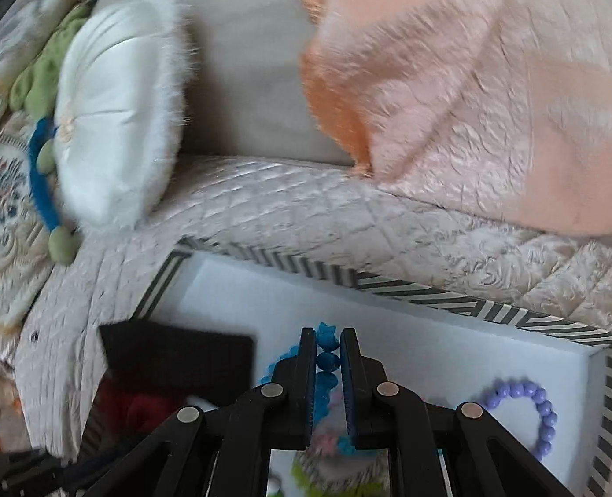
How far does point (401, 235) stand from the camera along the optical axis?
8.01 inches

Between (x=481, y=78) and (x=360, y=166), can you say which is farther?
(x=360, y=166)

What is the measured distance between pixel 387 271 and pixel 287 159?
0.220 metres

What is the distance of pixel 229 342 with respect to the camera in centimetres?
15.9

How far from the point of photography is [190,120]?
0.343 meters

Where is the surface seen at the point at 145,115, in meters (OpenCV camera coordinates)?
(-0.168, -0.141, 0.222)

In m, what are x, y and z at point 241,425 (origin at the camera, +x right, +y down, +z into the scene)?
(-0.018, 0.046, 0.059)

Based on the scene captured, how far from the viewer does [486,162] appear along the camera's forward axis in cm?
16.9

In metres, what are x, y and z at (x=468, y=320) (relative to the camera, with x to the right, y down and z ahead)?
(0.093, 0.040, 0.131)

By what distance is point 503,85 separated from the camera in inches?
5.03

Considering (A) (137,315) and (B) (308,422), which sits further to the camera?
(A) (137,315)

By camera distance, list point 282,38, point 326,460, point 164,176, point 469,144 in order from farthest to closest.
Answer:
1. point 164,176
2. point 282,38
3. point 469,144
4. point 326,460

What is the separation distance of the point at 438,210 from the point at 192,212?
0.262 metres

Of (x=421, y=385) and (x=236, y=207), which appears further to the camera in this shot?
(x=236, y=207)

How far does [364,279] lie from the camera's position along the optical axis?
0.147m

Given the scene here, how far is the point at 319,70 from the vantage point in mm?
168

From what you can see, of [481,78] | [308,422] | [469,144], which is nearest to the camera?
[308,422]

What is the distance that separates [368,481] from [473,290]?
5.40 inches

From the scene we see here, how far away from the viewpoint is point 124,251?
299 mm

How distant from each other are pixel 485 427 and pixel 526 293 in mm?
143

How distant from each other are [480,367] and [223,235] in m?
0.242

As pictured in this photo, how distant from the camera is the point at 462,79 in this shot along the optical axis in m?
0.135
